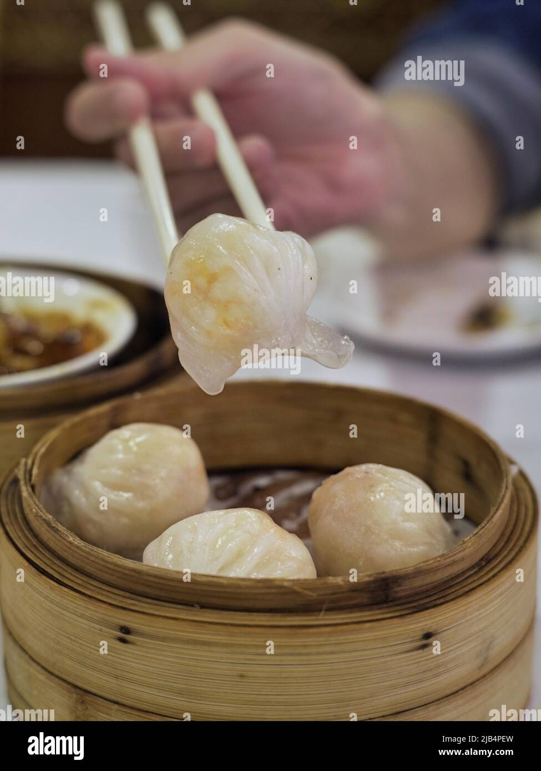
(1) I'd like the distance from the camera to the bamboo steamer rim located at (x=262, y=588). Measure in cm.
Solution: 37.1 cm.
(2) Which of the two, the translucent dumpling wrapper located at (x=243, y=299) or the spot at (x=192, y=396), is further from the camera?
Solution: The spot at (x=192, y=396).
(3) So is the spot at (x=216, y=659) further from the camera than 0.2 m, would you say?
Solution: Yes.
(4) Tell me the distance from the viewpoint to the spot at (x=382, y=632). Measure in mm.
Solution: 375 mm.
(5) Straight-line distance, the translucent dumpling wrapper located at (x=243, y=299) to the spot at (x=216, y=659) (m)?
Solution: 0.102 m.
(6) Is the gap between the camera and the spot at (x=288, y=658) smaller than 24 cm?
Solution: No.
